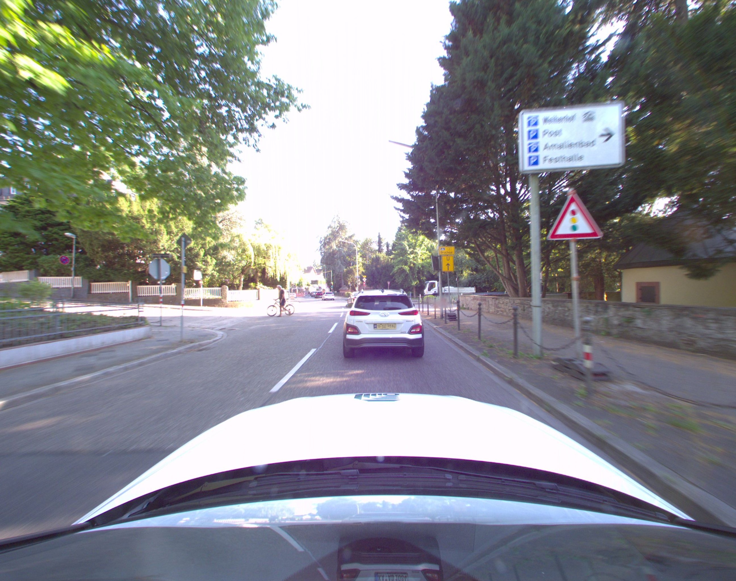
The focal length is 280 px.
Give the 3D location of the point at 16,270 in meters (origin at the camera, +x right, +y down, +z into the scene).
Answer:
(-26.33, -1.36, 20.33)

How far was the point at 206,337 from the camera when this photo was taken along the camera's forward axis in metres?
9.57

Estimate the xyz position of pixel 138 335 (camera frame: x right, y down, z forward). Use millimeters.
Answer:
(-7257, 1421, 8532)

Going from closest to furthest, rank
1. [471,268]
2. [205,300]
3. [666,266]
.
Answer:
[666,266] < [205,300] < [471,268]

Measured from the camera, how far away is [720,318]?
15.9ft

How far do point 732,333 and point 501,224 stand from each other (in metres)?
8.97

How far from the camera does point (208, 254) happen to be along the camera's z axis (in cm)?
2153

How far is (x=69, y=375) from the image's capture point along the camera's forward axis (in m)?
5.13

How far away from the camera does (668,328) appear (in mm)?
5737

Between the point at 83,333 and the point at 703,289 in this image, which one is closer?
the point at 83,333

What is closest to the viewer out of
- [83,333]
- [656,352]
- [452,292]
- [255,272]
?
[656,352]

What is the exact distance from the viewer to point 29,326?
22.6ft

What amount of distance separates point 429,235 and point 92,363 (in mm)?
15026

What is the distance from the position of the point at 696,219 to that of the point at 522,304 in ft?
20.6

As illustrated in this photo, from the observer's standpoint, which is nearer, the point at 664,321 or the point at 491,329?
the point at 664,321

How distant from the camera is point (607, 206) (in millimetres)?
9463

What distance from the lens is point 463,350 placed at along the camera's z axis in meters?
6.84

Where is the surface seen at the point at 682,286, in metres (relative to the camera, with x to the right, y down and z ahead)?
(10.89, -0.10, 9.69)

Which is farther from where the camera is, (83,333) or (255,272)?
(255,272)

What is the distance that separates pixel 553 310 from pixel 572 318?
96 centimetres

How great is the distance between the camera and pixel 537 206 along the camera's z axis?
17.9ft

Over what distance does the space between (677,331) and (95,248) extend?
2898cm

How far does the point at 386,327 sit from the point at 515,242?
9328 mm
